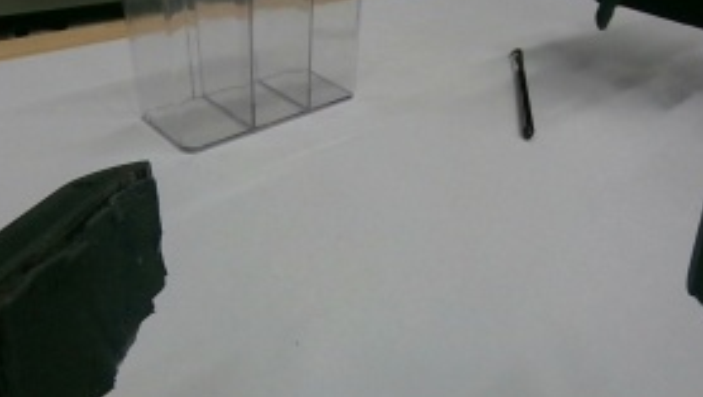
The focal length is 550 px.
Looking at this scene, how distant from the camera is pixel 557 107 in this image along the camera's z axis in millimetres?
387

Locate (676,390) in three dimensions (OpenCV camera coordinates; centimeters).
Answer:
(11.9, 7.0, 19.8)

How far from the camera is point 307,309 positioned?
0.720ft

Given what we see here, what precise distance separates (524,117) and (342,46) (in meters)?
0.128

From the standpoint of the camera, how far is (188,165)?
294 millimetres

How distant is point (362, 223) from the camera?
10.41 inches

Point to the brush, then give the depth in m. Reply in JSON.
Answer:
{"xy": [522, 92], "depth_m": 0.387}

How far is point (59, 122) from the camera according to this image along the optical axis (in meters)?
0.322

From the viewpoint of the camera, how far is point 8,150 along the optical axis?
0.295 metres

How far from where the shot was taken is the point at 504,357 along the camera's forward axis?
205mm

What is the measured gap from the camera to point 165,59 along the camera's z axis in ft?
0.931

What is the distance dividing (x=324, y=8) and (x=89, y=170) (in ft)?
0.511

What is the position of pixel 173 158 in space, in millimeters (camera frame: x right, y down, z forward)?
(-96, -22, 299)

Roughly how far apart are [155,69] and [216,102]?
0.121ft

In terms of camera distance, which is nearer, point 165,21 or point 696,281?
point 696,281

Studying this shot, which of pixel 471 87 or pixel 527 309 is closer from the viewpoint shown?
pixel 527 309

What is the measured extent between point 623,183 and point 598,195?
0.080 ft

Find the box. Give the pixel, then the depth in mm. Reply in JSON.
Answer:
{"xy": [233, 29], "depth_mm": 281}

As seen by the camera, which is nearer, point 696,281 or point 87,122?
point 696,281
